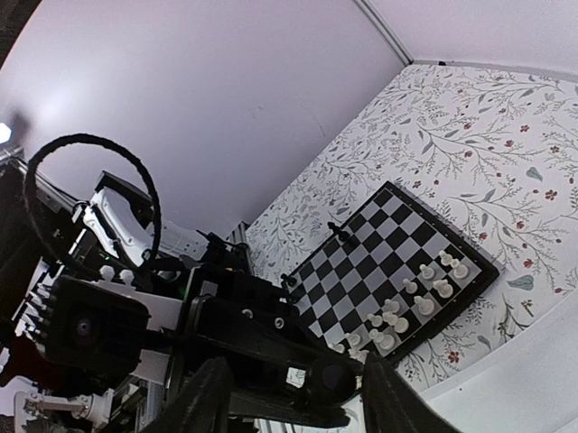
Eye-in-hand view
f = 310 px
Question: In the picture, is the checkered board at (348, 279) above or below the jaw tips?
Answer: Above

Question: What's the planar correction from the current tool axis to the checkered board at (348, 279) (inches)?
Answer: Right by 4 inches / down by 8 inches

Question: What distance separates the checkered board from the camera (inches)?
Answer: 18 inches

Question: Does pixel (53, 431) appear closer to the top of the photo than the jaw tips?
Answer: No

